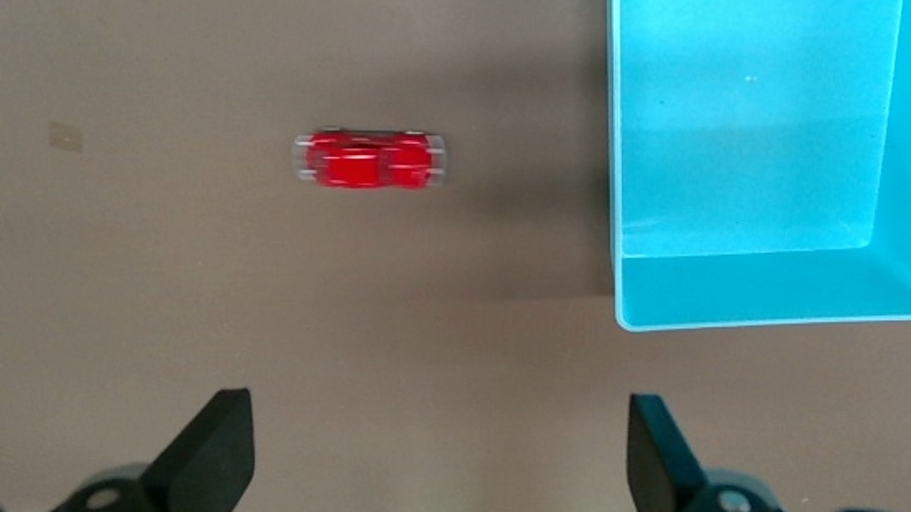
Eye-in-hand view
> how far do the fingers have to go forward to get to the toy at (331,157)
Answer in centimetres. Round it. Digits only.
34
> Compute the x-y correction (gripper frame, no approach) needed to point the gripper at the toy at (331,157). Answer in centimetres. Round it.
left 11, up 4
